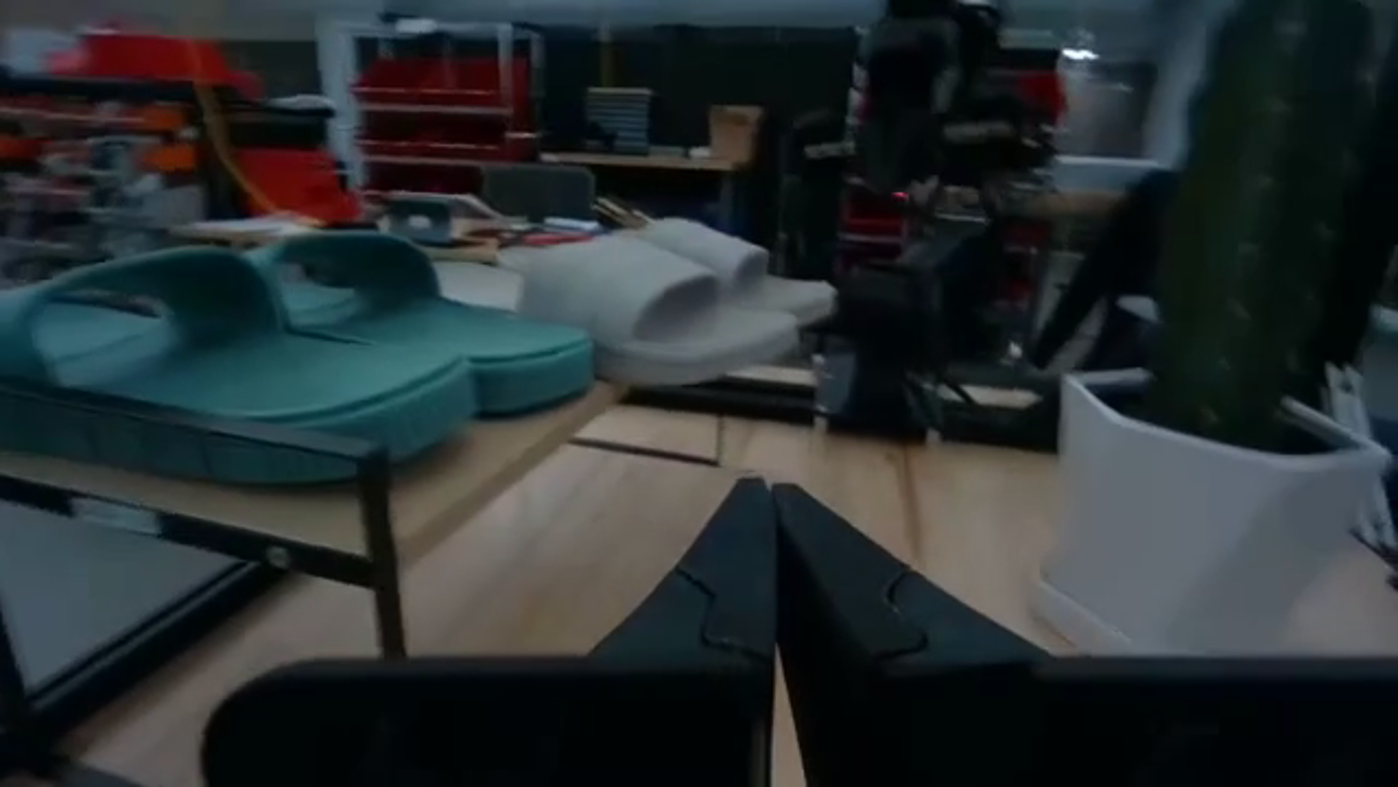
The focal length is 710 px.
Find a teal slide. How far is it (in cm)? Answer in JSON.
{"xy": [531, 357], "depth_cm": 31.7}
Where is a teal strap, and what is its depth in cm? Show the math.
Pixel: (372, 261)
Endpoints: (289, 238), (439, 292)
Span in the image = sqrt((439 - 289)^2 + (292 - 238)^2) = 159 px
Real span: about 8.7 cm
Depth = focal length * real span / span in the image = 710 * 8.7 / 159 = 38.8 cm
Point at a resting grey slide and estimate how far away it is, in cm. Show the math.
Pixel: (754, 291)
Endpoints: (648, 223), (824, 317)
Span in the image = sqrt((824 - 648)^2 + (317 - 223)^2) = 200 px
Real span: about 14.0 cm
Depth = focal length * real span / span in the image = 710 * 14.0 / 200 = 49.7 cm
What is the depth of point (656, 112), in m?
4.994
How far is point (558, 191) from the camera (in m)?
2.933
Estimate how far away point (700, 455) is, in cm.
64.3
